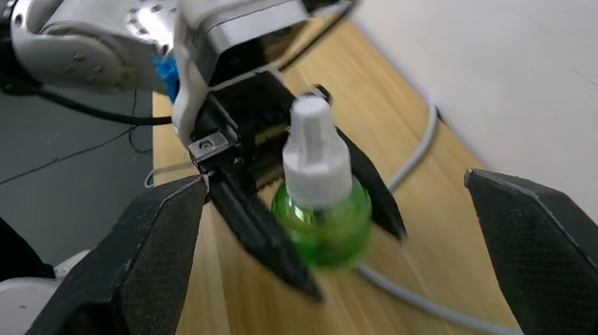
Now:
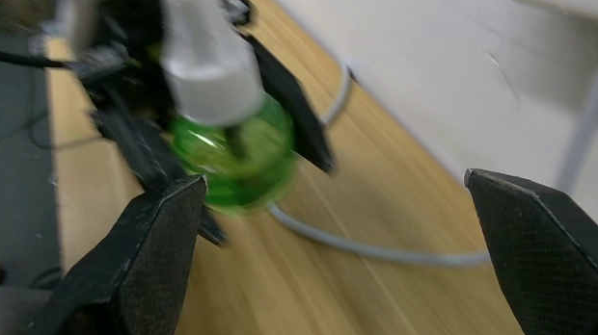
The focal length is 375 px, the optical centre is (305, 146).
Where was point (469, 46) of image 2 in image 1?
[579, 104]
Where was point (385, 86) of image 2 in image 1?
[475, 130]
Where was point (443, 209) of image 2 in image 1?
hidden
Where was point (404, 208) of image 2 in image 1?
[492, 271]
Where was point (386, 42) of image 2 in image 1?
[479, 86]
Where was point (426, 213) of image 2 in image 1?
hidden
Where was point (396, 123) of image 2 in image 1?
hidden
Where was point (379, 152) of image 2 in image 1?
[466, 204]
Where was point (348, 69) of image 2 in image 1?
[436, 109]
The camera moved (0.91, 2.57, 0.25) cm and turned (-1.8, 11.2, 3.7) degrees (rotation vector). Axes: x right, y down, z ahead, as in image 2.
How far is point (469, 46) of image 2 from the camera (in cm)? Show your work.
Match in image 1: (579, 104)
Lens distortion: small
With the camera's turn undone = (579, 104) rotated by (1.8, -11.2, -3.7) degrees = (477, 84)
Parallax in y = 84 - 46 = 38 px
Pixels from centre = 84 - 146 = -62 px
Depth = (focal length * move down - pixels from centre * move ahead) / parallax = (375 * 2.57 - (-62) * 0.25) / 38 = (963.75 - (-15.5)) / 38 = 979.25 / 38 = 25.8 cm
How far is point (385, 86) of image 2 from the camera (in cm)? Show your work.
Match in image 1: (475, 130)
Lens distortion: small
With the camera's turn undone = (475, 130) rotated by (1.8, -11.2, -3.7) degrees = (392, 112)
Parallax in y = 112 - 86 = 26 px
Pixels from centre = 112 - 146 = -34 px
Depth = (focal length * move down - pixels from centre * move ahead) / parallax = (375 * 2.57 - (-34) * 0.25) / 26 = (963.75 - (-8.5)) / 26 = 972.25 / 26 = 37.4 cm
